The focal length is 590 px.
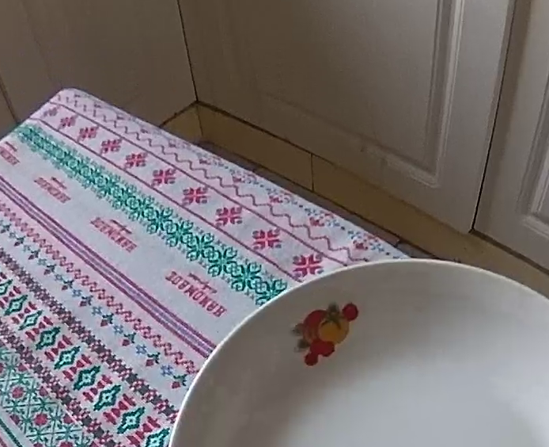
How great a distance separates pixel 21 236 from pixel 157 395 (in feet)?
0.504

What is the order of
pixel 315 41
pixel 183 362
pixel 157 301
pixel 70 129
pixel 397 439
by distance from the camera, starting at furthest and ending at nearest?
pixel 315 41 > pixel 70 129 > pixel 157 301 > pixel 183 362 > pixel 397 439

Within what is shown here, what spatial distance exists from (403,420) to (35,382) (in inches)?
7.02

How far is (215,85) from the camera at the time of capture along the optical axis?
3.837 ft

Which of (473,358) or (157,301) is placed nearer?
(473,358)

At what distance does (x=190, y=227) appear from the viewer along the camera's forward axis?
1.079 ft

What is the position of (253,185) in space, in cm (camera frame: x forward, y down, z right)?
(35.0, -2.2, -1.2)

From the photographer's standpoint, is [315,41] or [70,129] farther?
[315,41]

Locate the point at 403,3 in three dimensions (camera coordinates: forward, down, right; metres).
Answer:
(0.744, -0.301, 0.167)

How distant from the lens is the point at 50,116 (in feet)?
1.405

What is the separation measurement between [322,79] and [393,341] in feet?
2.502

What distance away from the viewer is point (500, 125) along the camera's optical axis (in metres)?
0.764

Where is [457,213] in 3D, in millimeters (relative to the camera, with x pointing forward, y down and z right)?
(913, -22, 290)

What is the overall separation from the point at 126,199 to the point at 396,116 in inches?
24.09

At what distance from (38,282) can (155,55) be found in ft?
2.848

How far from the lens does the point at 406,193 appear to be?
96.5 cm

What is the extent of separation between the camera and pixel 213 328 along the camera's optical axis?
0.280 meters

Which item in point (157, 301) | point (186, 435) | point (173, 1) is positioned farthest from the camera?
point (173, 1)

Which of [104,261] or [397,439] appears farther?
[104,261]

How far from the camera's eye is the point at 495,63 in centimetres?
69.8

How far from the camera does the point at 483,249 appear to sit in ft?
3.016

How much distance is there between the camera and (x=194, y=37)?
1.120 metres

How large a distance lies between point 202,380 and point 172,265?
0.106 m
